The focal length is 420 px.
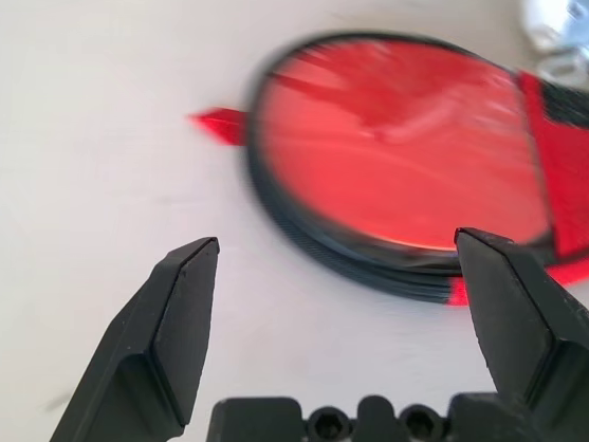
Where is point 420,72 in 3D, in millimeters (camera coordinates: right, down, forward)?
(80, -94, 265)

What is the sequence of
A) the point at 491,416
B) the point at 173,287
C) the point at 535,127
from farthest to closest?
the point at 535,127 → the point at 173,287 → the point at 491,416

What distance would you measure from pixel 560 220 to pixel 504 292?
0.154 m

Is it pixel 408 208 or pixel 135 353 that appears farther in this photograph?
pixel 408 208

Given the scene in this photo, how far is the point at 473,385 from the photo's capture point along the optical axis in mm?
179

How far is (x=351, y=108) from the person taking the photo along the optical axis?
0.247 meters

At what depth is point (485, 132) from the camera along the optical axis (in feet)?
0.811

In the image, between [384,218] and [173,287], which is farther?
[384,218]

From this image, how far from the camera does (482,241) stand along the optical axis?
10.5 cm

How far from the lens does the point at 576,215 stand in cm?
21.4

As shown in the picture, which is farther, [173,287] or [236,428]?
[173,287]

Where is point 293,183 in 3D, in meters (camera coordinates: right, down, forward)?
(0.000, -0.019, 0.212)

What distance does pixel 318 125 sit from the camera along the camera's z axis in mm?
237

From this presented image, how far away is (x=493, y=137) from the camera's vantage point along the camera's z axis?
0.806ft

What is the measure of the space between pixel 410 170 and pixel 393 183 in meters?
0.015

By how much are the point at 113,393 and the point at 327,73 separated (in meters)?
0.230

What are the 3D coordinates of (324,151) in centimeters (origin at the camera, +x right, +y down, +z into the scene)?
(1.6, -3.7, 22.6)

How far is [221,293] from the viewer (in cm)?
18.7

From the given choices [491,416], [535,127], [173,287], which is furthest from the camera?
[535,127]

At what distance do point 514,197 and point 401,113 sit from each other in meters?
0.079

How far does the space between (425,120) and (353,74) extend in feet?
0.175

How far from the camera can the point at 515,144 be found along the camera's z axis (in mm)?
244
